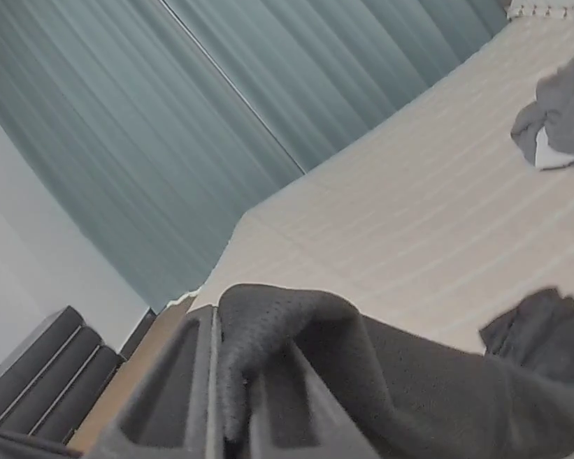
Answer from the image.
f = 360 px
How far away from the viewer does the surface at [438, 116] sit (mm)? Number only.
1151
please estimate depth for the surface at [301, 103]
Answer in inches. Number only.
70.7
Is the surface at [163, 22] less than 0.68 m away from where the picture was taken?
No.
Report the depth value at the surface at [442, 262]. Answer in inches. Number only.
26.9
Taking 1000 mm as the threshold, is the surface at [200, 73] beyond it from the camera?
Yes.
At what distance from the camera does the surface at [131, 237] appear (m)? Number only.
2.443
